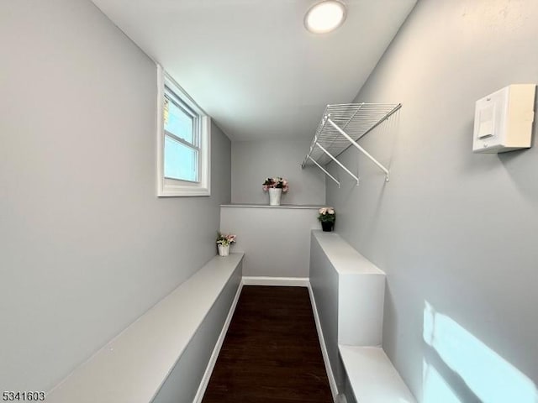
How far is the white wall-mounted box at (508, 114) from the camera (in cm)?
51.6
